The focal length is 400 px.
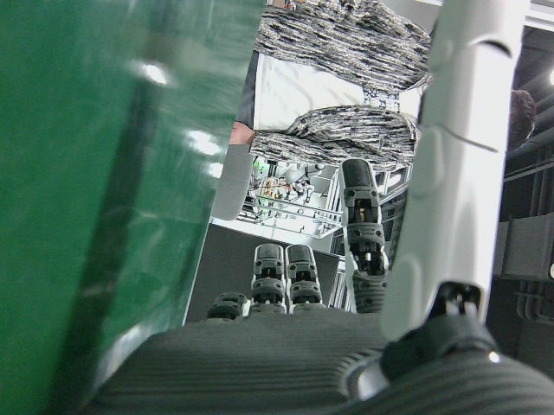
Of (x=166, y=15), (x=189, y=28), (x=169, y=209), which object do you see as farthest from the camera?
(x=169, y=209)

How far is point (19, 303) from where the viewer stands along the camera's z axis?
2.86 inches

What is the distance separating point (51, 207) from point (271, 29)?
1289 millimetres

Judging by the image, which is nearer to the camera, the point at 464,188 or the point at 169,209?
the point at 464,188

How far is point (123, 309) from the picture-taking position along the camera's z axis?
0.486 ft

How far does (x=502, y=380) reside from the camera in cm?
7.3

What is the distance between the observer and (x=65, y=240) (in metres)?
0.083

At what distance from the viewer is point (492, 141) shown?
0.089m

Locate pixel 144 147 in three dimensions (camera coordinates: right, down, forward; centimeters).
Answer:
(-3.8, -1.8, 11.3)

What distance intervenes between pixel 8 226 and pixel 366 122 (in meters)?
1.335

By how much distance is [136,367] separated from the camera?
0.100 metres

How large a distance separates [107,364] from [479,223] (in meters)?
0.133

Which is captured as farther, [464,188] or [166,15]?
[166,15]

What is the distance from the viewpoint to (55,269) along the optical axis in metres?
0.082

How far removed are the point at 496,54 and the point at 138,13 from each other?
3.23 inches

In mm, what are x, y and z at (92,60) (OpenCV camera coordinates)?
(-34, -28, 74)

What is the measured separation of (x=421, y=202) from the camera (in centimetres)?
9.1

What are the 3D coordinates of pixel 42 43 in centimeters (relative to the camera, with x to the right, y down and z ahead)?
(-3.6, -2.6, 6.1)

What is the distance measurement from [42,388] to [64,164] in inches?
2.56

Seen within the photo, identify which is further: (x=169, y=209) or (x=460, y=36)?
(x=169, y=209)

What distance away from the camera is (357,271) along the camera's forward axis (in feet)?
0.625

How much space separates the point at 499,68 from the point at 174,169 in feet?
0.406

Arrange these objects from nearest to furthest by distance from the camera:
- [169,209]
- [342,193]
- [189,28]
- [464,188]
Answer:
[464,188] < [189,28] < [169,209] < [342,193]
